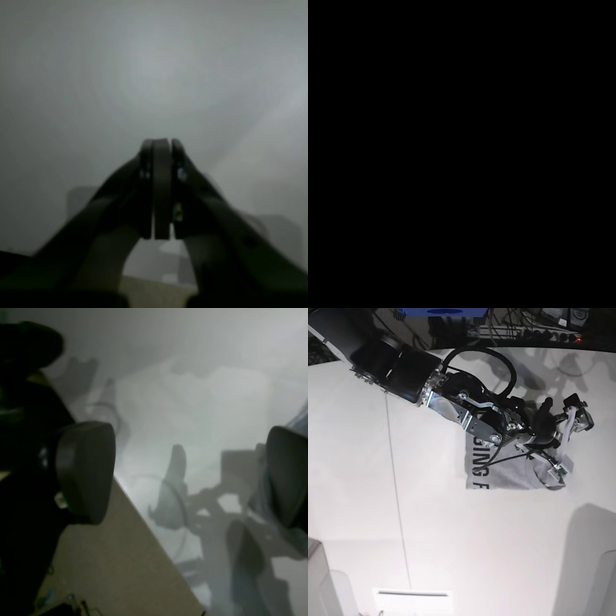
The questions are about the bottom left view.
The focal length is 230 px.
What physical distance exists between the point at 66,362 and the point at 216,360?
270mm

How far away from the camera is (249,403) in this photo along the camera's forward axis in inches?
8.11

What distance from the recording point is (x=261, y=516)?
198 millimetres

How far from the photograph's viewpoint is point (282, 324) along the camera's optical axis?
18.6 cm

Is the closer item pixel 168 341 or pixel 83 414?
pixel 168 341

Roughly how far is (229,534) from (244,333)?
19.0 centimetres

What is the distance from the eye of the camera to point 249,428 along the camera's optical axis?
0.206 m

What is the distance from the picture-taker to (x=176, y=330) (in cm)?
25.8

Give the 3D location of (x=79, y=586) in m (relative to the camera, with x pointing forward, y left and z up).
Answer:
(1.747, 0.518, -0.880)

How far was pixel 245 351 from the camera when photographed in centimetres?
20.8

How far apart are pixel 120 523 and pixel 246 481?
1.338 meters

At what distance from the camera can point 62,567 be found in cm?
187.5

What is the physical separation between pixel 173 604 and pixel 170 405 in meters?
1.237

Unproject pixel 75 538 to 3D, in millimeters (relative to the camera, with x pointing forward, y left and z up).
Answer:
(1773, 553, -546)

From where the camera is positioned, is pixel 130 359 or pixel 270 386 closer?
pixel 270 386

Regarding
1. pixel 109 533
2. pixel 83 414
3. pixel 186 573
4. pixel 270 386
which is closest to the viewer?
pixel 270 386

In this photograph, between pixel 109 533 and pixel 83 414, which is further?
pixel 109 533

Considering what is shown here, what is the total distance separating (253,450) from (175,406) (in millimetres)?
102

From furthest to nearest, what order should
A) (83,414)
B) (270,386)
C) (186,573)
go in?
(83,414)
(186,573)
(270,386)

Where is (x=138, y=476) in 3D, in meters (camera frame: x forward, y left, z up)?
(0.299, 0.018, -0.018)

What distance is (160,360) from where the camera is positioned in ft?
0.895

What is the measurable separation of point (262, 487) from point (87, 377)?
29.3 centimetres

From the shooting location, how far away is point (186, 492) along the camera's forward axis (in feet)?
0.827
